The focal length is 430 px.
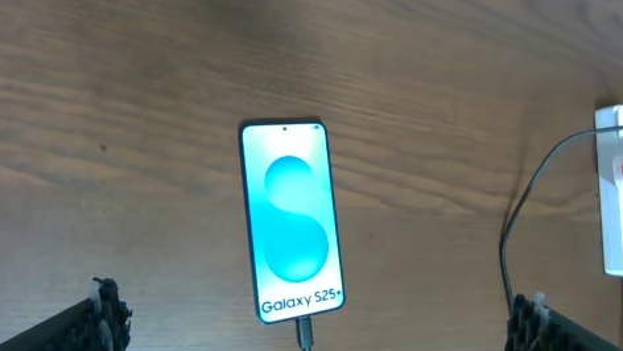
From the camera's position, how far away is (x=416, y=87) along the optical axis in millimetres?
420

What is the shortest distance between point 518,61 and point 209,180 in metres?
0.372

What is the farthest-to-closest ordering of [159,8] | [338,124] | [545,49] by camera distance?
[545,49] > [338,124] > [159,8]

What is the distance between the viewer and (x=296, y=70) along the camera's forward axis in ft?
1.221

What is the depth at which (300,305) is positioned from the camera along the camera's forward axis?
1.125ft

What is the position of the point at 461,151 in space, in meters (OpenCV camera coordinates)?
(0.153, -0.025, 0.435)

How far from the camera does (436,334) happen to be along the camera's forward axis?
1.310ft

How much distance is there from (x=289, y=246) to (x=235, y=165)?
7.7cm

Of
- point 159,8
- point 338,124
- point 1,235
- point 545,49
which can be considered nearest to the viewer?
point 1,235

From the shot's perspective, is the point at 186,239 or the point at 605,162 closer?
the point at 186,239

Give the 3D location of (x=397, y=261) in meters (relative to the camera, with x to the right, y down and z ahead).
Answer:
(0.079, 0.079, 0.391)

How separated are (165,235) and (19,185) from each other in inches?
3.91

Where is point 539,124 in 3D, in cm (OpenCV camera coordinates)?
(26.1, -5.8, 48.4)

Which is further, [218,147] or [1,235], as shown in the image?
[218,147]

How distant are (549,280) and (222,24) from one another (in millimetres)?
427

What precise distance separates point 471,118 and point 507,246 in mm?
140

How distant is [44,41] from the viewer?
0.299m

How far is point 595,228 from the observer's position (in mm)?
503

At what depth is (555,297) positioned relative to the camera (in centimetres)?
46.5

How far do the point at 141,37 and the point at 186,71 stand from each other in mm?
40

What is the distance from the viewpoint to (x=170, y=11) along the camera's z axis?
0.335 metres

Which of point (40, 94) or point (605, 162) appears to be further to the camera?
point (605, 162)

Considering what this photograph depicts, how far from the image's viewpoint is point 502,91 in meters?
0.466
